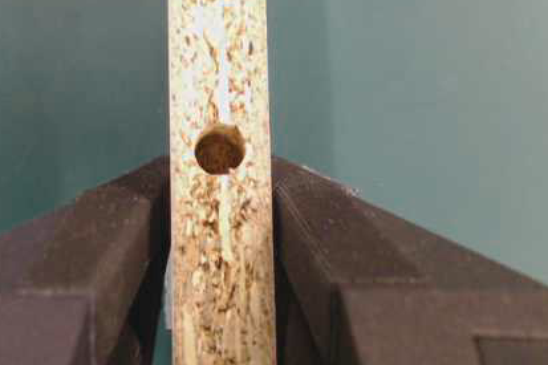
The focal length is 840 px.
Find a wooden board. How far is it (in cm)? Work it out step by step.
Pixel: (222, 255)
Endpoints: (170, 108), (268, 106)
Apparent size = sqrt((268 - 170)**2 + (108 - 106)**2) = 98 px
True size ~ 1.5 cm
Depth = focal length * true size / apparent size = 840 * 1.5 / 98 = 12.9 cm
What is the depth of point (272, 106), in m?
0.182
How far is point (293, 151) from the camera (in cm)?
18.1
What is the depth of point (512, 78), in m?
0.183
